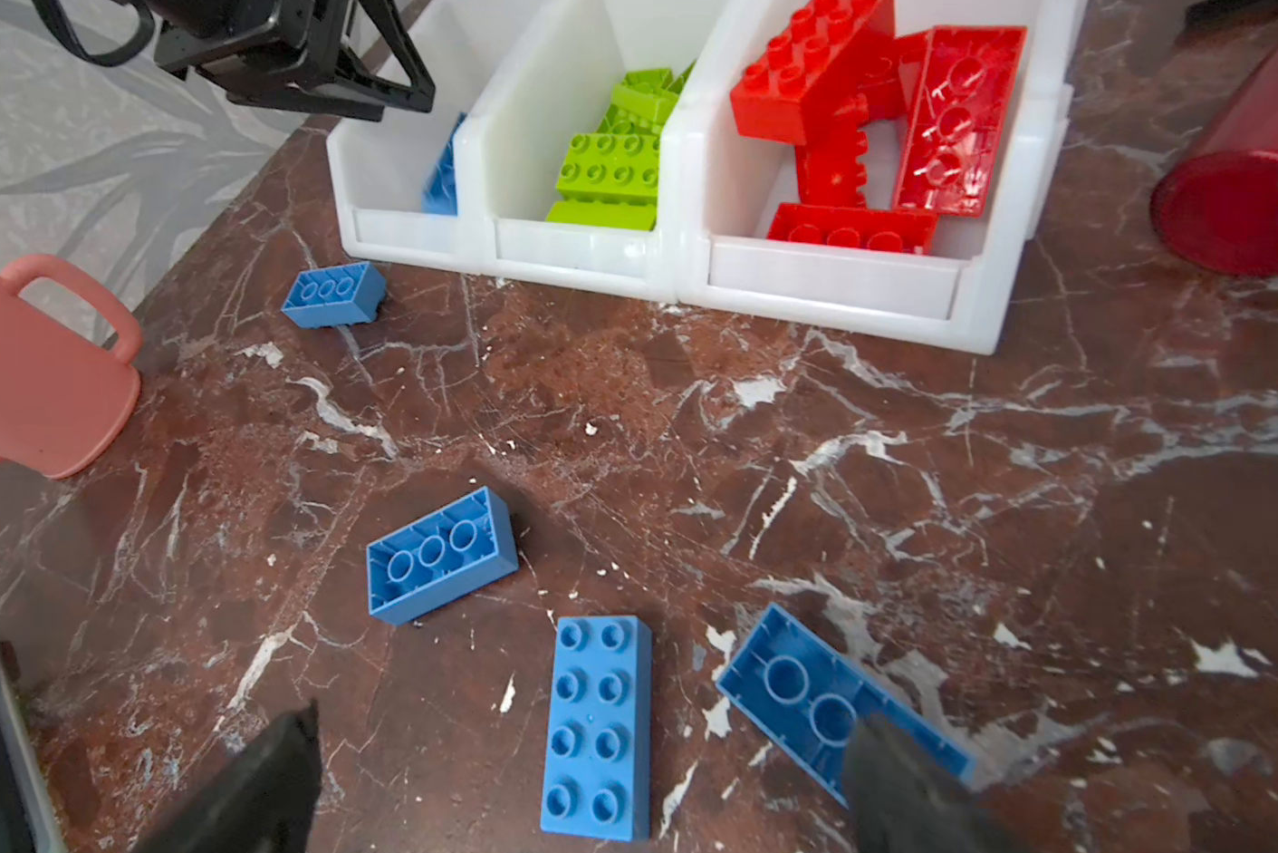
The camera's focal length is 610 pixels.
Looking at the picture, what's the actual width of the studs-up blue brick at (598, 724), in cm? Roughly 3.4 cm.
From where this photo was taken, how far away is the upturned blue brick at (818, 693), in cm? Roughly 18.8 cm.
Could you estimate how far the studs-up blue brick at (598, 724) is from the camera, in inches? Roughly 8.2 in.
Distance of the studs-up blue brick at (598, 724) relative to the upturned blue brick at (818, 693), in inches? Roughly 2.9 in.
